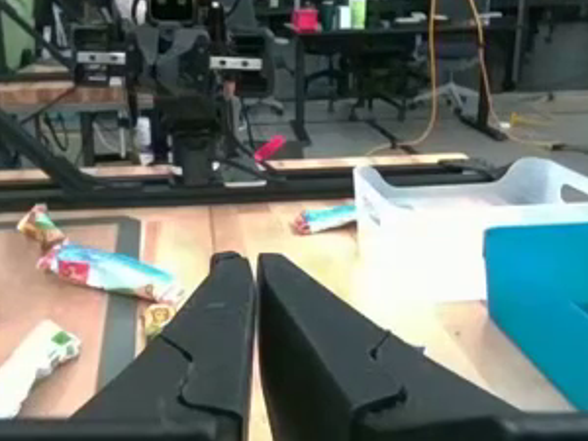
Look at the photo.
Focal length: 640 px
- What's the z-distance of point (534, 100) from the camera (cm)?
- 568 cm or so.
- What's the z-distance of point (167, 206) from the camera (cm)?
- 76 cm or so.
- What's the z-distance of point (512, 130) from the camera (cm)?
- 476 cm or so.
